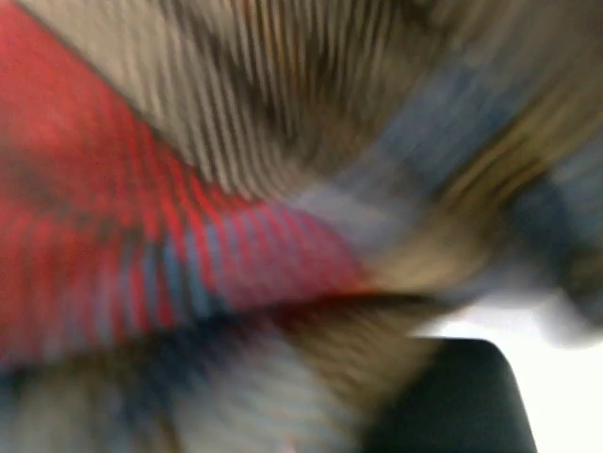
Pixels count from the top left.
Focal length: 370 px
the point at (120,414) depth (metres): 0.030
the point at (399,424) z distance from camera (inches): 1.2
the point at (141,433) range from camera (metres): 0.029
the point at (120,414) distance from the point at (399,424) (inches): 0.9
